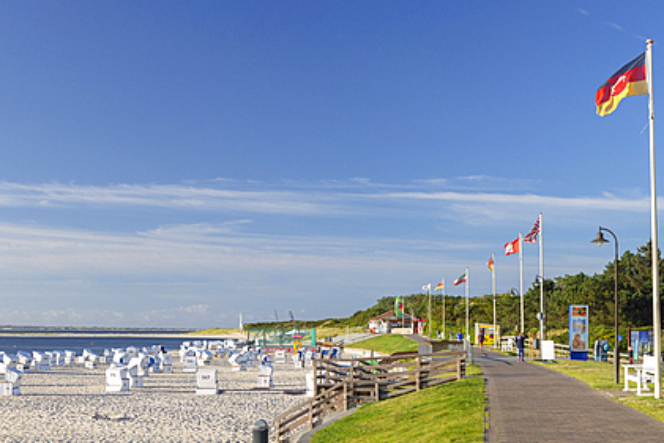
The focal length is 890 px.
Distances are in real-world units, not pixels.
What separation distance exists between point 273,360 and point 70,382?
24883 millimetres

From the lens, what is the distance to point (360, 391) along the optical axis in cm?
2782

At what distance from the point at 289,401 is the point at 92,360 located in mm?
37552

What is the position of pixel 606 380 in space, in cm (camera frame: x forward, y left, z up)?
(2680, -782, -461)

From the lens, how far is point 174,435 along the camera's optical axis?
2374cm

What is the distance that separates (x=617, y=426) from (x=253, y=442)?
33.9ft

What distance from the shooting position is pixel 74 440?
22.4 m

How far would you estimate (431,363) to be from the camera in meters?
27.6

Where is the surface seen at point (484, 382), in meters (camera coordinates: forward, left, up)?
(25.56, -4.18, -4.50)

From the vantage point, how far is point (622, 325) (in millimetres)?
61338

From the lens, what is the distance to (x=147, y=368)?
179 feet

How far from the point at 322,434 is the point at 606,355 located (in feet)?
93.0

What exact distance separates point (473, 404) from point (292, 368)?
43521 millimetres

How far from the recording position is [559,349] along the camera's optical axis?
48.8m

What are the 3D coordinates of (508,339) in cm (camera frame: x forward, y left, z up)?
(5829, -1102, -754)

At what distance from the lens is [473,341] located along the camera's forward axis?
66.0m

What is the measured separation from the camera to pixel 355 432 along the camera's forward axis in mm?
20353
